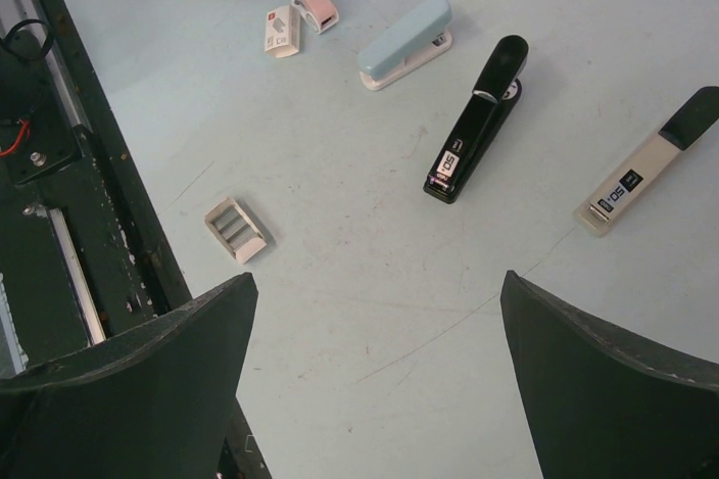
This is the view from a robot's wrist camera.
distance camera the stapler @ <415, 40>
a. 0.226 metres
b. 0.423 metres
b
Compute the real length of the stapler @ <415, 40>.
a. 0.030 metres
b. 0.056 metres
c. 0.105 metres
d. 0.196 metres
c
